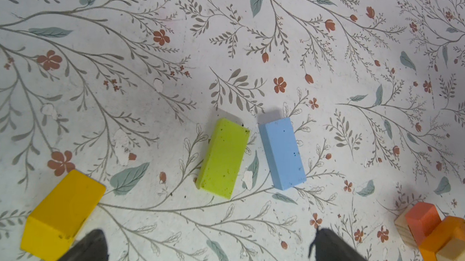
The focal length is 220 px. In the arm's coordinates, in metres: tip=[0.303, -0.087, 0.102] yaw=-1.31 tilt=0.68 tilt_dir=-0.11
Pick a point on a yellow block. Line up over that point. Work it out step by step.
Yellow block: pixel (55, 221)
Spot straight below the gripper: (178, 198)
Offset right in the picture ≈ -0.081 m
Offset up in the picture ≈ -0.004 m
Picture right, in the arm's axes = (cos(yaw), sin(yaw)) = (cos(-1.31), sin(-1.31)) = (0.258, -0.966)
Picture up, in the arm's axes = (-sin(yaw), cos(yaw)) = (0.966, 0.258)
Move = offset right * picture right + offset up * picture up = -0.081 * (0.258, -0.966) + (-0.004) * (0.966, 0.258) = (-0.025, 0.077) m
New position = tip + move = (0.303, -0.087) + (-0.025, 0.077) = (0.278, -0.010) m
Distance to move = sqrt((-0.025)^2 + 0.077^2) = 0.081 m
Lined up before moving (within 0.02 m)? 0.081 >= 0.02, so no
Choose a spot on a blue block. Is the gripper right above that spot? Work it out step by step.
Blue block: pixel (279, 143)
Spot straight below the gripper: (178, 198)
Offset right in the picture ≈ 0.092 m
Offset up in the picture ≈ 0.044 m
Picture right, in the arm's axes = (cos(yaw), sin(yaw)) = (cos(-1.31), sin(-1.31)) = (0.258, -0.966)
Picture up, in the arm's axes = (-sin(yaw), cos(yaw)) = (0.966, 0.258)
Move = offset right * picture right + offset up * picture up = 0.092 * (0.258, -0.966) + 0.044 * (0.966, 0.258) = (0.066, -0.078) m
New position = tip + move = (0.303, -0.087) + (0.066, -0.078) = (0.369, -0.165) m
Distance to move = sqrt(0.066^2 + (-0.078)^2) = 0.102 m
Lined up (within 0.02 m)? 0.102 >= 0.02, so no
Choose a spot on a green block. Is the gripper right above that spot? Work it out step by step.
Green block: pixel (228, 141)
Spot straight below the gripper: (178, 198)
Offset right in the picture ≈ 0.041 m
Offset up in the picture ≈ 0.045 m
Picture right, in the arm's axes = (cos(yaw), sin(yaw)) = (cos(-1.31), sin(-1.31)) = (0.258, -0.966)
Picture up, in the arm's axes = (-sin(yaw), cos(yaw)) = (0.966, 0.258)
Move = offset right * picture right + offset up * picture up = 0.041 * (0.258, -0.966) + 0.045 * (0.966, 0.258) = (0.054, -0.028) m
New position = tip + move = (0.303, -0.087) + (0.054, -0.028) = (0.357, -0.115) m
Distance to move = sqrt(0.054^2 + (-0.028)^2) = 0.061 m
Lined up (within 0.02 m)? 0.061 >= 0.02, so no
